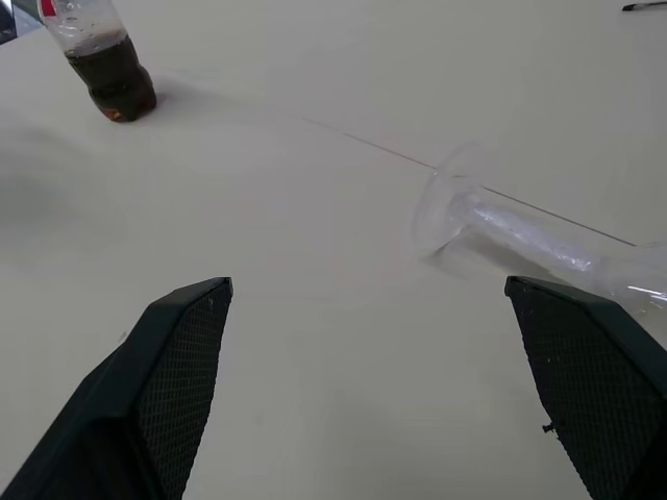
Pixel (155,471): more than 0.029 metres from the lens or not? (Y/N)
Y.
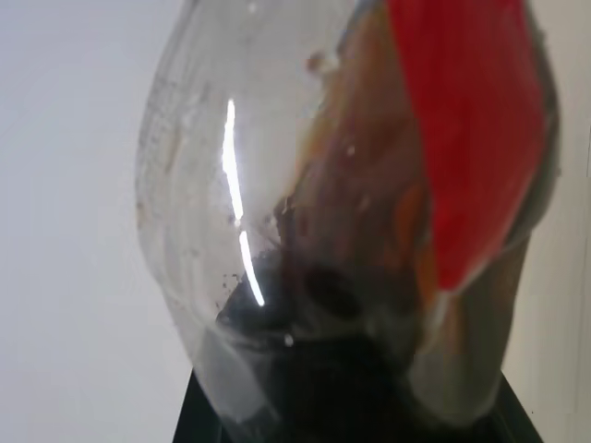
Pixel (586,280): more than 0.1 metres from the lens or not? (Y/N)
Y.
